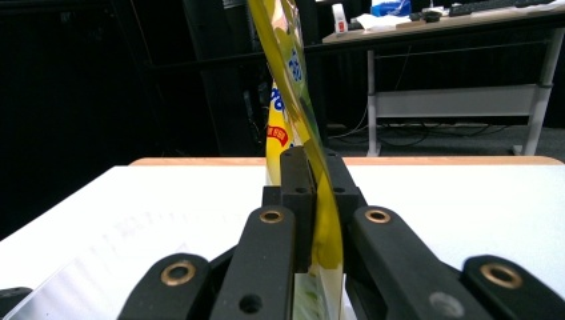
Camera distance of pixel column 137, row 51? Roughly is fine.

It's roughly 1.3 meters from the lens.

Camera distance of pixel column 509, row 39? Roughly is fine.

It's roughly 1.4 meters from the lens.

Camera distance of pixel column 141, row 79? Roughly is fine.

It's roughly 1.4 meters from the lens.

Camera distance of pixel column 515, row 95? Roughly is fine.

It's roughly 1.4 meters from the lens.

